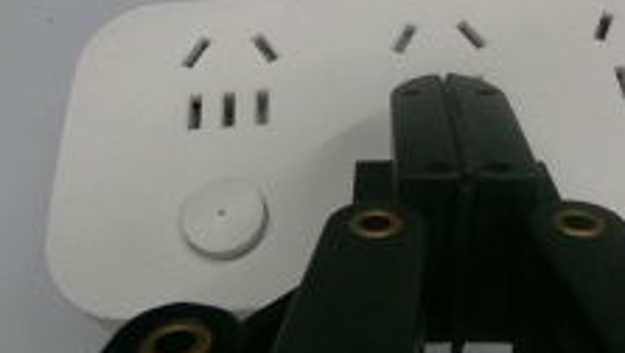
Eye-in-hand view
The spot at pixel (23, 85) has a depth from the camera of 0.171 m.
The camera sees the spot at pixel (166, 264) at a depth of 0.108 m.
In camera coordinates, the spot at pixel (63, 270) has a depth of 0.110 m.
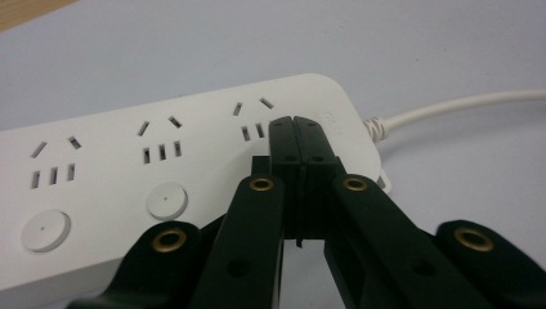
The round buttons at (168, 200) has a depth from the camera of 0.106 m.
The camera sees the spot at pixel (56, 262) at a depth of 0.095 m.
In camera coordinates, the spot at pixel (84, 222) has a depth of 0.102 m.
